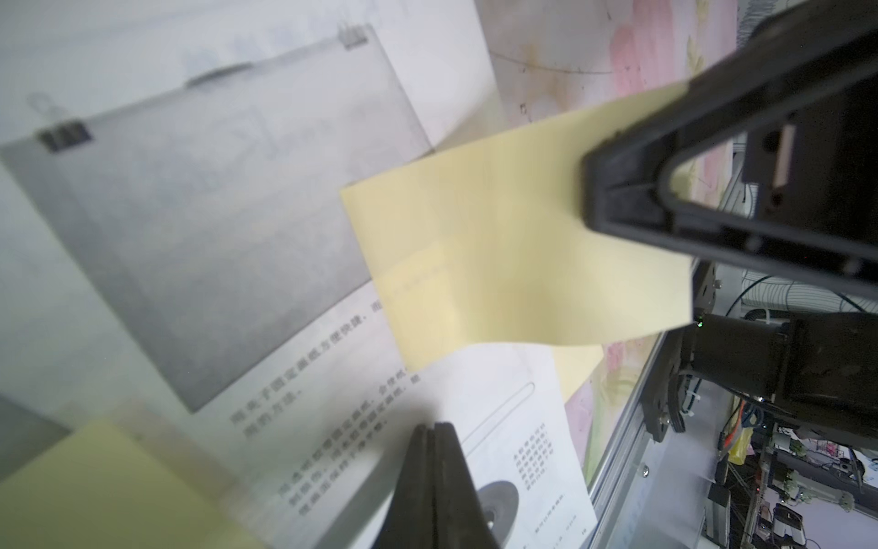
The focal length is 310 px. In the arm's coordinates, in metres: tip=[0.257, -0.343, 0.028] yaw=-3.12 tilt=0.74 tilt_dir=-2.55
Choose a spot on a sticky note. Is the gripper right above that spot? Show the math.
Sticky note: at (498, 247)
Spot straight below the gripper: (424, 433)
Gap right in the picture ≈ 0.011 m
Gap up in the picture ≈ 0.056 m
Picture right, in the arm's axes = (cos(yaw), sin(yaw)) = (cos(-3.12), sin(-3.12)) = (-1.000, -0.022)
Picture up, in the arm's axes = (-sin(yaw), cos(yaw)) = (0.022, -1.000)
Move = gap right × picture right + gap up × picture up = 0.011 × (-1.000, -0.022) + 0.056 × (0.022, -1.000) = (-0.010, -0.056) m
New position = tip + move = (0.257, -0.343) + (-0.010, -0.056) = (0.247, -0.399) m
Distance to move = √((-0.010)² + (-0.056)²) = 0.057 m
Lined up (within 0.02 m)? 0.057 ≥ 0.02, so no
